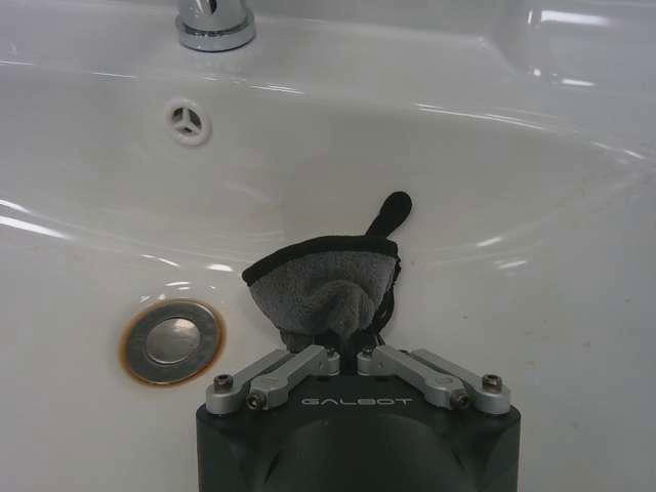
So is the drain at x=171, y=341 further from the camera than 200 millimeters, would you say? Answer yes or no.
Yes.
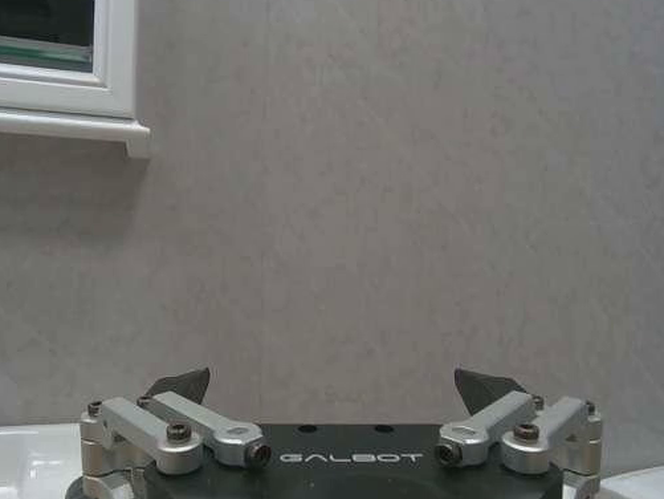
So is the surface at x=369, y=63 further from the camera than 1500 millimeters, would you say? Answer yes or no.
No.
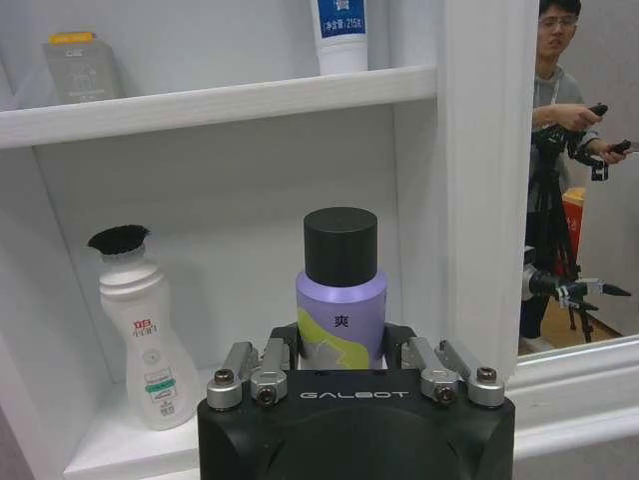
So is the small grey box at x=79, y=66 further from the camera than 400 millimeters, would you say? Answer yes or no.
No.
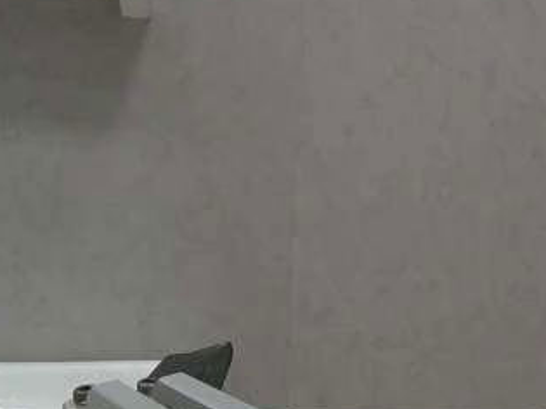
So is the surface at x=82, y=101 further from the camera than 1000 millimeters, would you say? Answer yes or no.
No.
